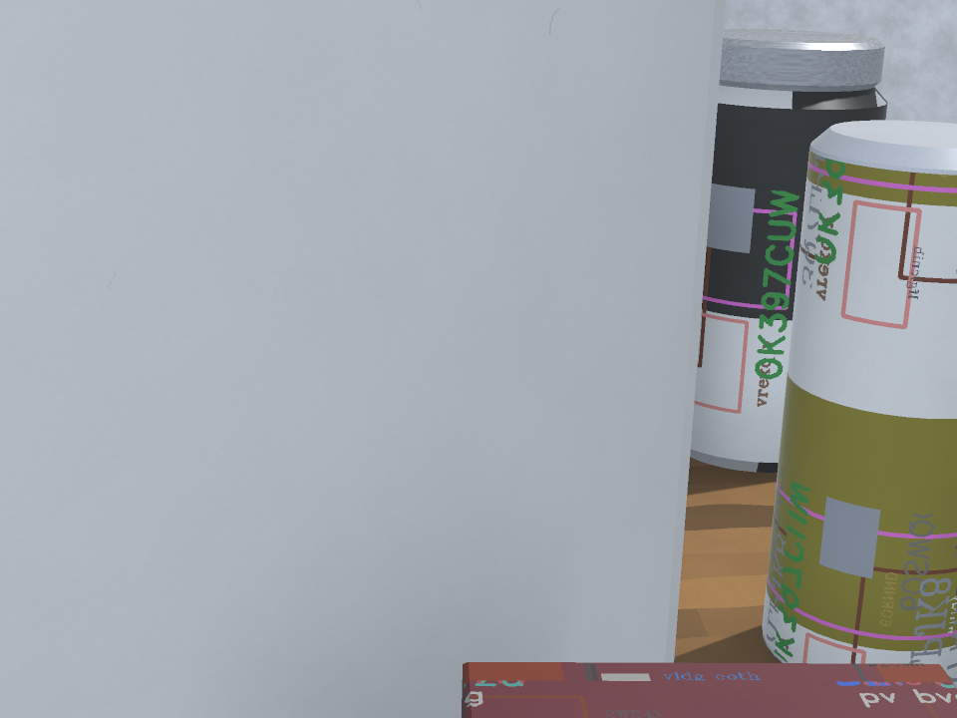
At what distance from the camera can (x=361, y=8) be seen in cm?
18.4

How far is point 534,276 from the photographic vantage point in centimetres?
21.7

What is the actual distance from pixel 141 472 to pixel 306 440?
2.6 cm

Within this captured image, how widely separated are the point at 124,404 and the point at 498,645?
0.286 ft

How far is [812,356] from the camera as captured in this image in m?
0.316

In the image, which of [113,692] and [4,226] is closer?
[4,226]

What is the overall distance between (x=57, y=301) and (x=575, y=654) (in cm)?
12.2

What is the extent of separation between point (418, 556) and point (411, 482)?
0.013 metres

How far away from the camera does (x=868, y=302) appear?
0.989 feet

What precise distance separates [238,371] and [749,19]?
2945 millimetres

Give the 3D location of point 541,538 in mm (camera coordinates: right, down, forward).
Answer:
(11, 31, 234)

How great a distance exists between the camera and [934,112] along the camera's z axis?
284.7 cm

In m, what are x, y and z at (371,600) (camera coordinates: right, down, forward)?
(-0.017, 0.037, 0.212)

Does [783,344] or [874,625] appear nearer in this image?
[874,625]

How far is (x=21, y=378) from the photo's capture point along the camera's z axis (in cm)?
16.5

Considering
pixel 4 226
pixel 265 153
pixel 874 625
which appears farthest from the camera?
pixel 874 625

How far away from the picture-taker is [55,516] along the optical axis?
0.173 metres

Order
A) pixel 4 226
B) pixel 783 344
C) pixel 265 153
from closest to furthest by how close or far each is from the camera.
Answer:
pixel 4 226
pixel 265 153
pixel 783 344

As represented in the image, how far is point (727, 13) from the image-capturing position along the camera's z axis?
9.799 feet

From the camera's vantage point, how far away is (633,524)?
249 millimetres

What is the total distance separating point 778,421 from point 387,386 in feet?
0.920

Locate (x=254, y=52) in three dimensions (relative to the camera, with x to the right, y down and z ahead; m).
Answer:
(-0.029, -0.039, 0.175)
